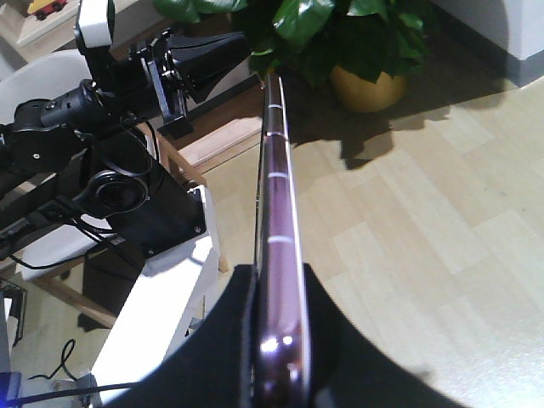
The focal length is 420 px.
The spot at pixel (233, 172) or the spot at pixel (518, 316): which one is nearer the camera? spot at pixel (518, 316)
What's the range from the camera to the spot at pixel (467, 214)? Report lengths in centimetres. 127
How far away from the viewer does the spot at pixel (348, 56) sit? Report lengths in centimetres. 131
Can you tell me which is farther away, the spot at pixel (39, 274) or the spot at pixel (440, 150)? spot at pixel (440, 150)
